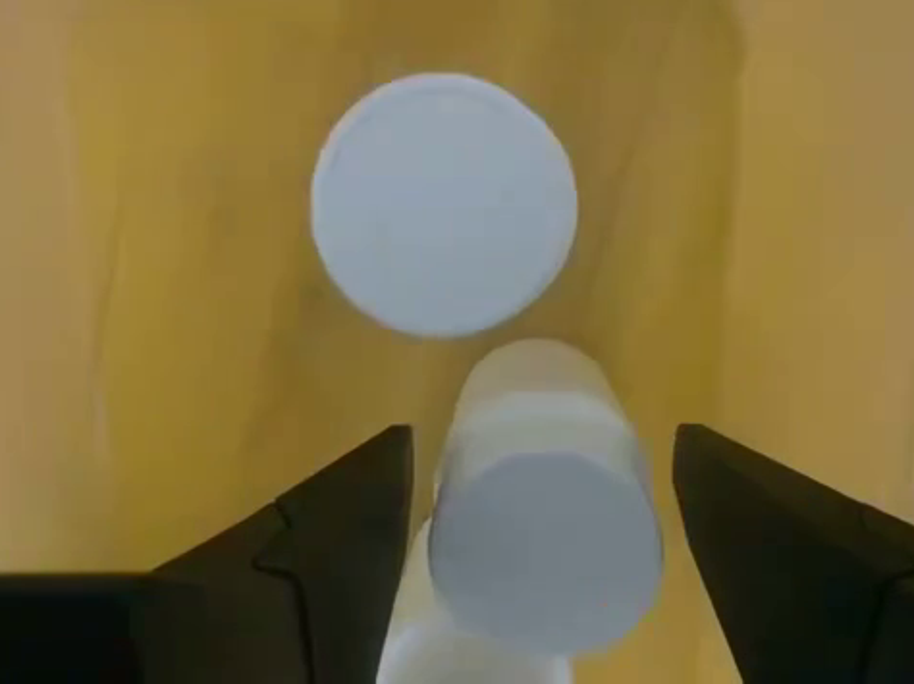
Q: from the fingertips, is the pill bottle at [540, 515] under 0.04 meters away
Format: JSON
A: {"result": true}
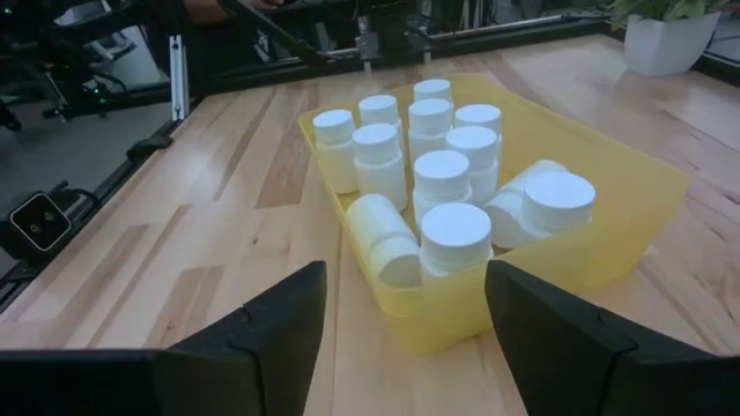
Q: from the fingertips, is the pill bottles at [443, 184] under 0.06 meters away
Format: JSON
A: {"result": false}
